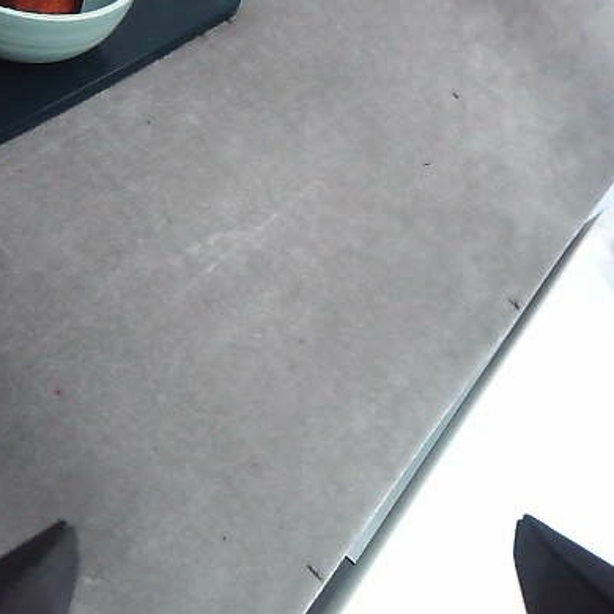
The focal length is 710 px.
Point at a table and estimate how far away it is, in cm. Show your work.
Position in the image: (257, 303)
Endpoints: (11, 142), (423, 437)
Size in pixels = √((423 - 11)² + (437 - 142)²) = 507 px
True size ≈ 25.5 cm
Distance = focal length × true size / size in pixels = 710 × 25.5 / 507 = 35.7 cm
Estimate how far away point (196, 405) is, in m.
0.337
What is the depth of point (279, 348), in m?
0.367
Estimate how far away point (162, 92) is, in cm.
39.8
